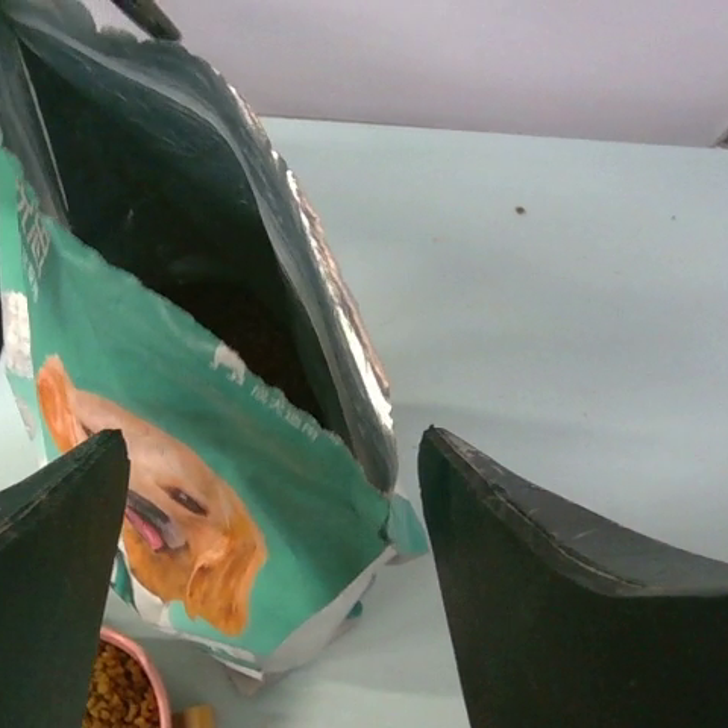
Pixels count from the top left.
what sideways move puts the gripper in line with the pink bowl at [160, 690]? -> Should be 6.7 cm to the left.
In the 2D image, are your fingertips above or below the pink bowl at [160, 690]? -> The fingertips appear above the pink bowl at [160, 690] in the 2D image.
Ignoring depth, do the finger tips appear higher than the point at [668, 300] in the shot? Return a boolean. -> False.
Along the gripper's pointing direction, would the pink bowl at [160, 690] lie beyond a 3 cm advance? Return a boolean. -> false
